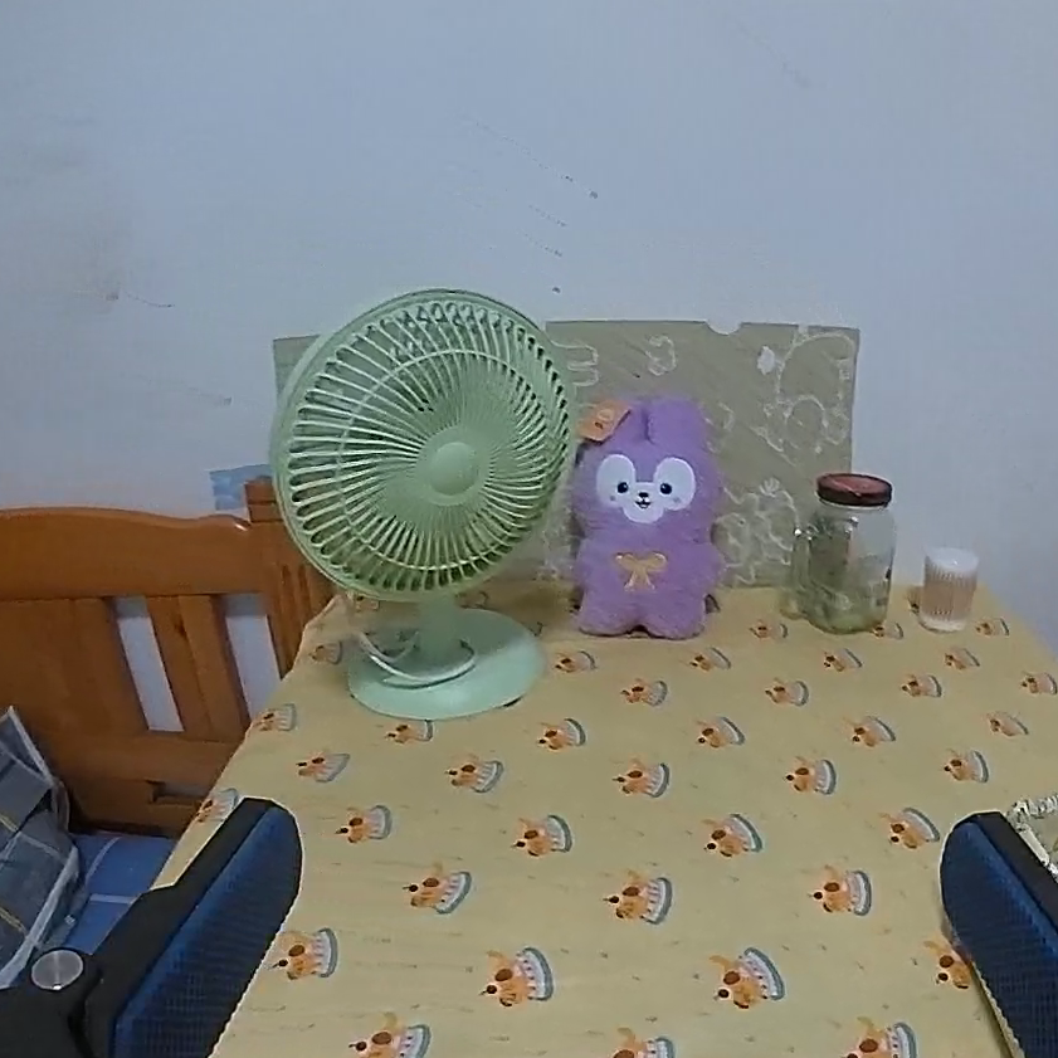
Query: How much length does the purple plush toy @ <645, 486> have?
A. 22 cm B. 46 cm
Result: A. 22 cm
Query: the purple plush toy @ <645, 486>, width
A. 13 cm B. 22 cm C. 39 cm D. 69 cm
Result: A. 13 cm
Query: quick check: the green fan @ <422, 440> or the purple plush toy @ <645, 486> closer to cam?
A. the green fan B. the purple plush toy
Result: A. the green fan
